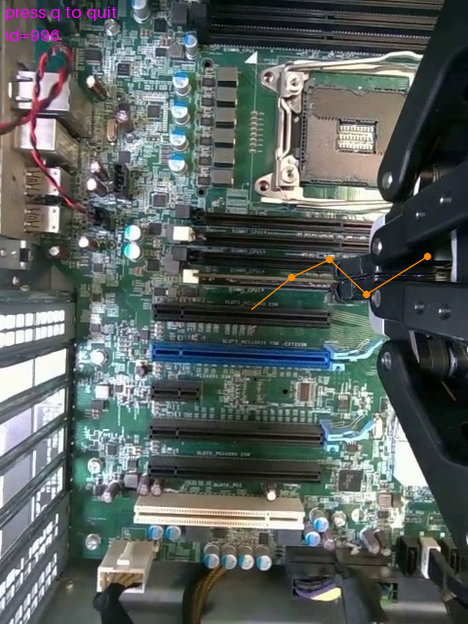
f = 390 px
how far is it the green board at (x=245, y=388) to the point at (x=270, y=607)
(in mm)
108 mm

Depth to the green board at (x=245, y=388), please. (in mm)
205 mm

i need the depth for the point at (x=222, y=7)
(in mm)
193 mm

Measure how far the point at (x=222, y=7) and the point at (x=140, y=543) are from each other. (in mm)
282 mm

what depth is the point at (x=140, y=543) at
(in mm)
202 mm

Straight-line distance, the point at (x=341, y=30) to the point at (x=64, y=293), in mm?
198 mm

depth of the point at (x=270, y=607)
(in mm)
188 mm

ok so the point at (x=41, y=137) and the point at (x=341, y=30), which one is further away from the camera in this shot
The point at (x=341, y=30)

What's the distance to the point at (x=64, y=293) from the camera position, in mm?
194 mm

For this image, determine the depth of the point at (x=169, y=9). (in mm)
197 mm

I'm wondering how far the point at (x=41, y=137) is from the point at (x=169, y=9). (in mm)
99 mm

